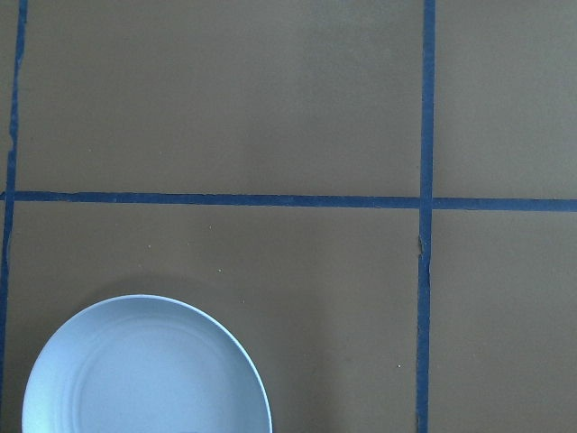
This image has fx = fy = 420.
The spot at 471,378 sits 359 mm from the camera.
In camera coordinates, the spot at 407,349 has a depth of 366 mm.
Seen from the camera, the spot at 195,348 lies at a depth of 385 mm.
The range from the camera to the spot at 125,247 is 403 mm.
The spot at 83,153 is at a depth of 412 mm.
